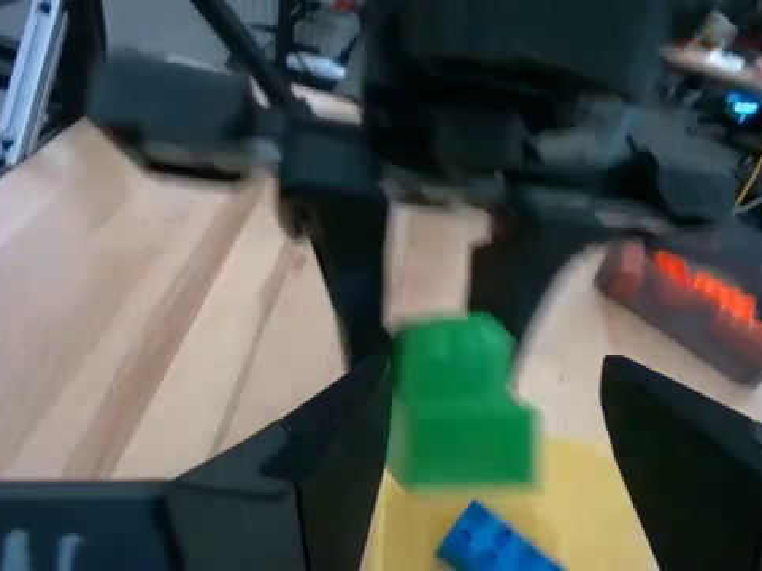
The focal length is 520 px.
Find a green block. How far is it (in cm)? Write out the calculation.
Position in the image: (462, 425)
Endpoints: (461, 319), (461, 484)
Size in the image = 484 - 319 = 165 px
Real size ~ 4.0 cm
Distance = focal length * real size / size in the image = 520 * 4.0 / 165 = 12.6 cm
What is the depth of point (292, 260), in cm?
41.6
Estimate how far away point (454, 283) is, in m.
0.453
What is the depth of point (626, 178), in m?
0.164
